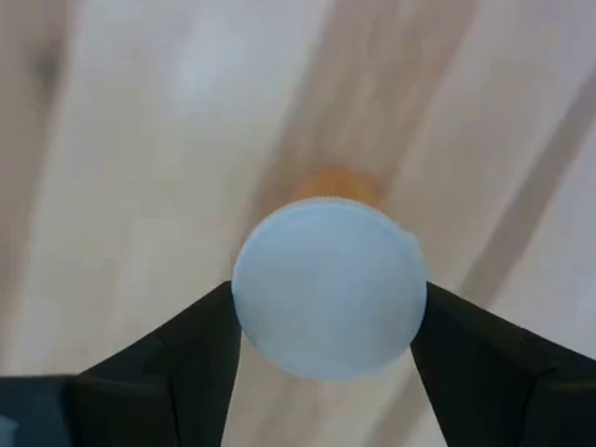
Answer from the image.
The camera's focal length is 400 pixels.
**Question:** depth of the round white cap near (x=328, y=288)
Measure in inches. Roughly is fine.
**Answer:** 3

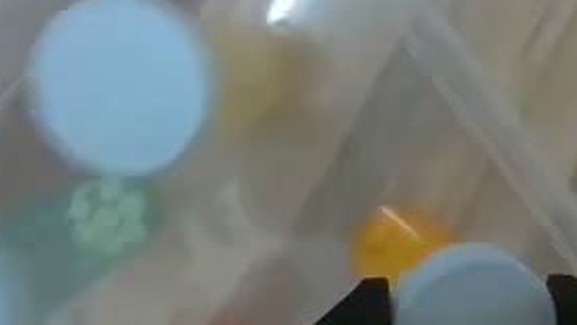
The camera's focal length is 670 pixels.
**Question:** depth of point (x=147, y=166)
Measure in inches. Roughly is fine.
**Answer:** 4

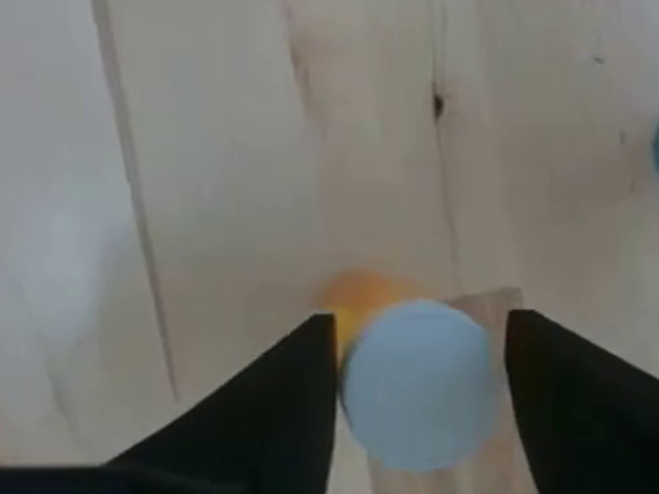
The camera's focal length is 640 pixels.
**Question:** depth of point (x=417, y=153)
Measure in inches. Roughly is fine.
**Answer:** 6

